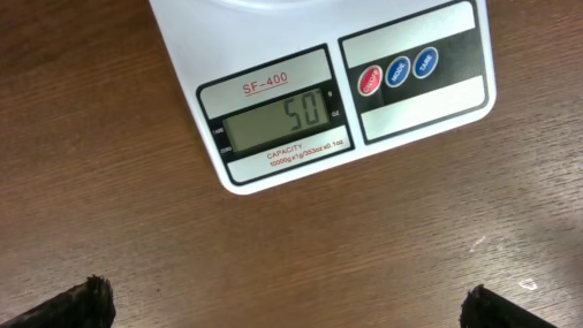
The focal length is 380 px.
To be level with the scale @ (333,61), the gripper must still advance 0.12 m.
I need to move sideways to line up with the TARE button @ (369,81), and the move is 0.04 m right.
The scale is positioned to the gripper's right.
In the gripper's camera frame, the direction toward the TARE button @ (369,81) is up.
